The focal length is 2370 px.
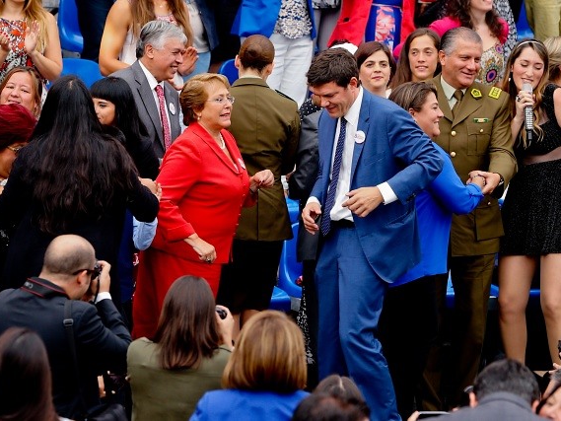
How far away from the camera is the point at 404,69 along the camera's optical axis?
15.8 metres

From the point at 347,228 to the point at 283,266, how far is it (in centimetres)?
347

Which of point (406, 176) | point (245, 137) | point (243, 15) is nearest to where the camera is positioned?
point (406, 176)

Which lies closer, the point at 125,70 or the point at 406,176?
the point at 406,176

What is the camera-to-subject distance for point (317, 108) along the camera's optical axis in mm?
14765

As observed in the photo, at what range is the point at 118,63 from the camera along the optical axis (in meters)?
15.8

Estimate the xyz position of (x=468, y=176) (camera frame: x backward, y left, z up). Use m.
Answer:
(-14.14, -1.13, 0.20)

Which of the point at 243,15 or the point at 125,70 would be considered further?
the point at 243,15

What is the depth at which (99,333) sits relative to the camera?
9.68m

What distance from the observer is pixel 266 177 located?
13360 mm

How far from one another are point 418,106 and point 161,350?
391 cm

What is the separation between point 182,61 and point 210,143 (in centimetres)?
250

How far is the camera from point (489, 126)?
1423cm

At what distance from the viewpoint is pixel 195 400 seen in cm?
960

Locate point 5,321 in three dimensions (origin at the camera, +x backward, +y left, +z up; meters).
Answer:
(-9.52, 1.11, -0.45)

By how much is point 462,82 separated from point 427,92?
4.02ft

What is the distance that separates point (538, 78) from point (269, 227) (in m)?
1.97

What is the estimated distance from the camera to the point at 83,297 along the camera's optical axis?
10.4 metres

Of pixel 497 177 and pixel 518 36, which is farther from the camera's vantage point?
pixel 518 36

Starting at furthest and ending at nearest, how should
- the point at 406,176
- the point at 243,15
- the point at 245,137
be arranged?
the point at 243,15 → the point at 245,137 → the point at 406,176

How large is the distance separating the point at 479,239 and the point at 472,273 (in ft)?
0.78

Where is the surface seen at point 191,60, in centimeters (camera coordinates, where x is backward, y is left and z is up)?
(-1571, 59, 99)

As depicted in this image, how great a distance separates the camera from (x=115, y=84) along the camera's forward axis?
12.7 metres
